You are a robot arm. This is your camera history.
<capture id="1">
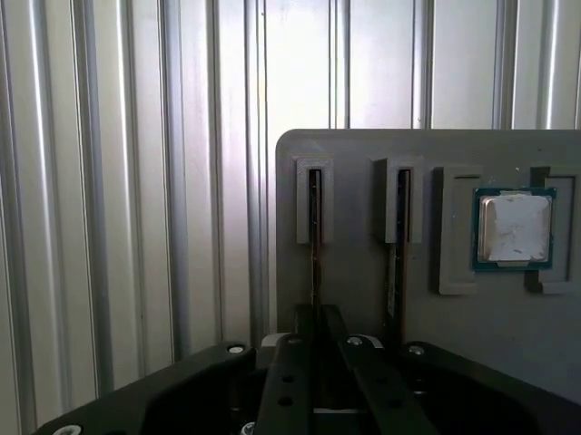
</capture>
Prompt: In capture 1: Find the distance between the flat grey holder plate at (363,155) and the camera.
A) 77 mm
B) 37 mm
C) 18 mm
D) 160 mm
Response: D) 160 mm

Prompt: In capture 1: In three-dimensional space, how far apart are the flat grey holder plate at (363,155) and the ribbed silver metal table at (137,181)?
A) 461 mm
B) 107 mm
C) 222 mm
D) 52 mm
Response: B) 107 mm

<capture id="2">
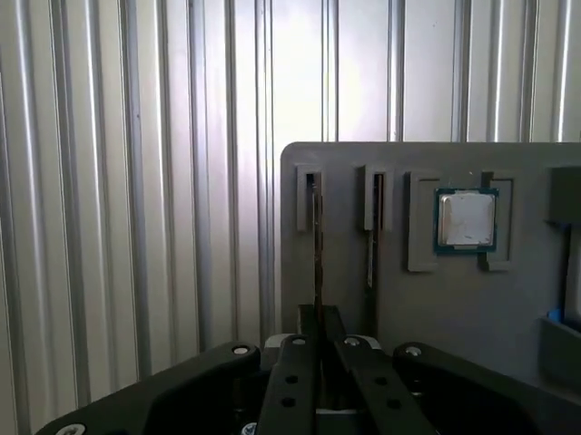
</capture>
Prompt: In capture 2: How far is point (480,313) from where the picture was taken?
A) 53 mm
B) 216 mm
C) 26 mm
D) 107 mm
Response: B) 216 mm

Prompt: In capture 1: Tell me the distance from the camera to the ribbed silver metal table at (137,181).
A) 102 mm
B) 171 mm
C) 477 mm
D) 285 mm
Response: B) 171 mm

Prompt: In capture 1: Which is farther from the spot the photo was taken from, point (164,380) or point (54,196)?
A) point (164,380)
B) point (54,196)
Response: B) point (54,196)

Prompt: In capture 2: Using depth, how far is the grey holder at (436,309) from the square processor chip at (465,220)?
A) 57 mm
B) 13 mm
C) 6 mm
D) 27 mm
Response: A) 57 mm

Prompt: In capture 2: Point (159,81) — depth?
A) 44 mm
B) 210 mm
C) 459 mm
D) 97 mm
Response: B) 210 mm

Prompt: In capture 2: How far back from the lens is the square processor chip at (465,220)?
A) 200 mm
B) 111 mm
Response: A) 200 mm

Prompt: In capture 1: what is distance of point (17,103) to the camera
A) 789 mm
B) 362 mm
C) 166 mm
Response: C) 166 mm

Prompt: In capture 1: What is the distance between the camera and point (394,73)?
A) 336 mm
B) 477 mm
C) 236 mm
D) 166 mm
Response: D) 166 mm

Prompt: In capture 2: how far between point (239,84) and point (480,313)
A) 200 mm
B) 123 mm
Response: A) 200 mm

